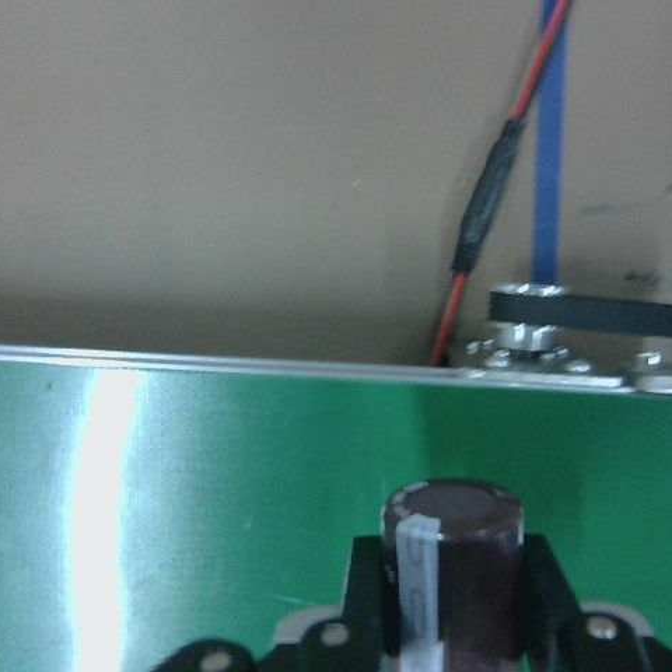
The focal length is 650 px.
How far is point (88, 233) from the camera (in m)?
0.229
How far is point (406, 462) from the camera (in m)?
0.176
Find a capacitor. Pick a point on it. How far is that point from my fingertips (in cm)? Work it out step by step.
Where the fingertips would meet: at (448, 575), depth ≈ 16.0 cm
Capacitor: at (454, 532), depth ≈ 12.2 cm
Ahead = object depth - fingertip depth = 12.2 - 16.0 = -3.8 cm
Right of the fingertips ≈ -0.1 cm
Down from the fingertips ≈ -2.2 cm
Total distance = sqrt(ahead^2 + right^2 + down^2) = sqrt((-3.8)^2 + (-0.1)^2 + (-2.2)^2) = 4.4 cm
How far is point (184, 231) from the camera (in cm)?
23.0
